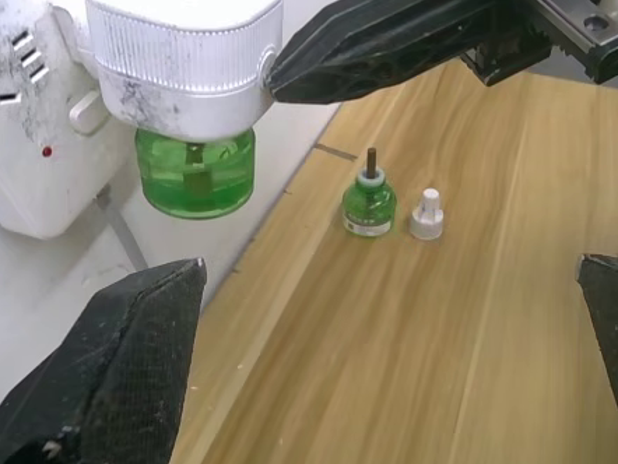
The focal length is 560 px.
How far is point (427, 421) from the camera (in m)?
0.349
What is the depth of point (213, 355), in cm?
39.7
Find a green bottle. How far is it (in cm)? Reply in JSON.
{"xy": [369, 200], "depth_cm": 43.7}
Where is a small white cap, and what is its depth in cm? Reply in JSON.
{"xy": [425, 225], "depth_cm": 44.3}
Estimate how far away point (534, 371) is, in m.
0.369
